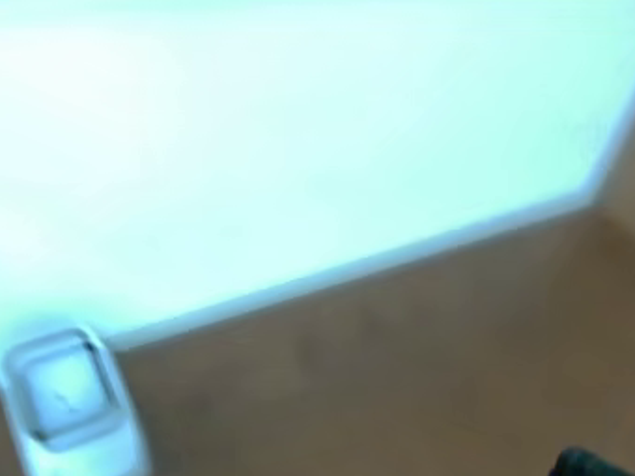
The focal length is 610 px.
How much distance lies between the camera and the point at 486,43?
623 millimetres

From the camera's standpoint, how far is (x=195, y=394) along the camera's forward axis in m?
0.554

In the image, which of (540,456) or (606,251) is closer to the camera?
(540,456)

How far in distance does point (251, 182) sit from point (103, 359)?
0.208 meters

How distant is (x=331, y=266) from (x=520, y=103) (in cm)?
28.0

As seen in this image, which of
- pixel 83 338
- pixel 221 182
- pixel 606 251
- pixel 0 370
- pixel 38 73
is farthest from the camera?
pixel 606 251

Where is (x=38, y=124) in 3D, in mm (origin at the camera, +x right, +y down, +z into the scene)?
(-199, -81, 416)

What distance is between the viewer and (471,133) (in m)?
0.705

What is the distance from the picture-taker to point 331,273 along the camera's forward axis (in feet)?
2.307

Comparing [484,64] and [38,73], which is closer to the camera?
[38,73]

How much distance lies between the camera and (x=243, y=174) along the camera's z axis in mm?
556

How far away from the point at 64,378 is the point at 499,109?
0.531 m

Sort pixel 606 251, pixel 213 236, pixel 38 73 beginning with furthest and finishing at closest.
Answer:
pixel 606 251, pixel 213 236, pixel 38 73

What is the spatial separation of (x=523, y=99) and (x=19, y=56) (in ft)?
1.775

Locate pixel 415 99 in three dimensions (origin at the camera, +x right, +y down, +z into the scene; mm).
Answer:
(94, -136, 619)

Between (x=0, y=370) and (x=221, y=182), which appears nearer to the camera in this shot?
(x=0, y=370)

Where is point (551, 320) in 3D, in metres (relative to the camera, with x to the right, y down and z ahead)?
(0.257, 0.092, 0.701)

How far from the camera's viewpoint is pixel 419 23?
1.828 ft

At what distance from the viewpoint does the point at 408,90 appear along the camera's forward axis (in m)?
0.606

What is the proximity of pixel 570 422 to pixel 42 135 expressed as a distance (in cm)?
53.9

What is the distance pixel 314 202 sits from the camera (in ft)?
2.084

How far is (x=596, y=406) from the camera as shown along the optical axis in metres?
0.623

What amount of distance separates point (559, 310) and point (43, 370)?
55.1 cm
